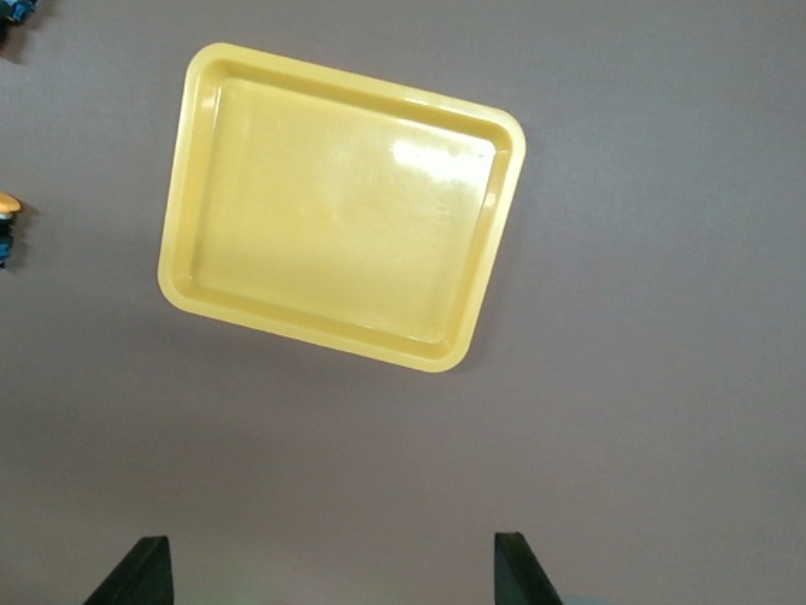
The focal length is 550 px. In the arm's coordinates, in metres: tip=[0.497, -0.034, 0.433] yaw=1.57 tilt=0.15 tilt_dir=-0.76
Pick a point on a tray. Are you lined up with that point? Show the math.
Tray: at (339, 202)
Where the gripper would land: (398, 307)
Offset right in the picture ≈ -0.059 m
Offset up in the picture ≈ 0.109 m
Picture right, in the arm's axes = (cos(yaw), sin(yaw)) = (cos(1.57), sin(1.57)) = (0.001, 1.000)
Picture up, in the arm's axes = (-sin(yaw), cos(yaw)) = (-1.000, 0.001)
Move = offset right × picture right + offset up × picture up = -0.059 × (0.001, 1.000) + 0.109 × (-1.000, 0.001) = (-0.109, -0.059) m
New position = tip + move = (0.497, -0.034) + (-0.109, -0.059) = (0.388, -0.093) m
Length of the move = √((-0.109)² + (-0.059)²) = 0.124 m
Lined up (within 0.02 m)? 0.124 ≥ 0.02, so no
